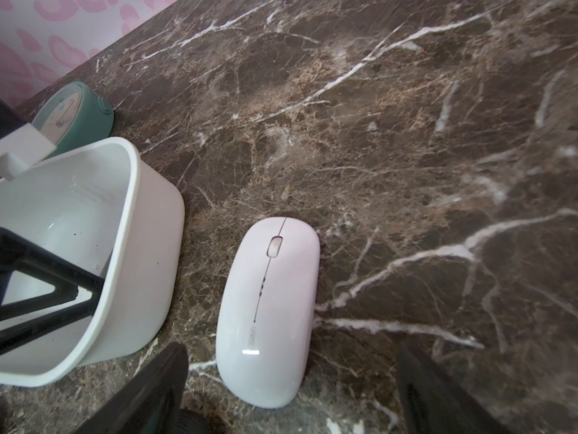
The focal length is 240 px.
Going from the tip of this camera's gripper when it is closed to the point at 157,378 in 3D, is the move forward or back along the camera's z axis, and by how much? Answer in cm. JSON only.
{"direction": "back", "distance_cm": 1.9}

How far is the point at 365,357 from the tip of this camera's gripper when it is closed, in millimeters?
72

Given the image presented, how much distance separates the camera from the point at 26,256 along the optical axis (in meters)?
0.137

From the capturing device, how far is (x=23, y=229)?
27.6 centimetres

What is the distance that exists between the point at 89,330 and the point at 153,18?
483 mm

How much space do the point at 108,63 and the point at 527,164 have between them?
0.575 m

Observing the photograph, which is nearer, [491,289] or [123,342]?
[491,289]

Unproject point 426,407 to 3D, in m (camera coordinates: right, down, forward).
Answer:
(0.042, 0.055, 0.075)

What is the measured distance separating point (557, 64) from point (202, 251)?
28.2 centimetres

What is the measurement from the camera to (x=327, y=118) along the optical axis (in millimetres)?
210

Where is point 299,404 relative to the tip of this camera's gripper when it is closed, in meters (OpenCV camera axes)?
(0.007, 0.056, 0.053)

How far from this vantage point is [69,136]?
300 millimetres

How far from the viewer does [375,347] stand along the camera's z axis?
144 millimetres

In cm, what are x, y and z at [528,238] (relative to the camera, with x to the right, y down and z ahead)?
(13.2, 1.1, 13.5)

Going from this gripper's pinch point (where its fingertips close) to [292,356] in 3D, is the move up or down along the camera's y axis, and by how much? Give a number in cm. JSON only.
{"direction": "down", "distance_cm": 2.1}

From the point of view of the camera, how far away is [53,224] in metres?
0.290

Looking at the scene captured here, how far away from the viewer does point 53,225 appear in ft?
0.953

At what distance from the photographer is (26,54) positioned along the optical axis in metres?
0.475

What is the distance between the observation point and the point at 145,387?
7.1cm

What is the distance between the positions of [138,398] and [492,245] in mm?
177

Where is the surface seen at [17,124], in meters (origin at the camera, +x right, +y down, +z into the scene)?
(-0.181, -0.057, 0.160)

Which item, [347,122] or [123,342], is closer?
[123,342]

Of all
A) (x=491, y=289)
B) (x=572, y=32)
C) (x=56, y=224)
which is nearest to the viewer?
(x=491, y=289)

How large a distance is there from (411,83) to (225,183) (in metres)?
0.174

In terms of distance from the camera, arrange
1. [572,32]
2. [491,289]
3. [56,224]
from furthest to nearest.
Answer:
[56,224] → [572,32] → [491,289]

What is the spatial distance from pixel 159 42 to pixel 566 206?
0.492m

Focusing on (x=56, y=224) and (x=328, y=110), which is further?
(x=56, y=224)
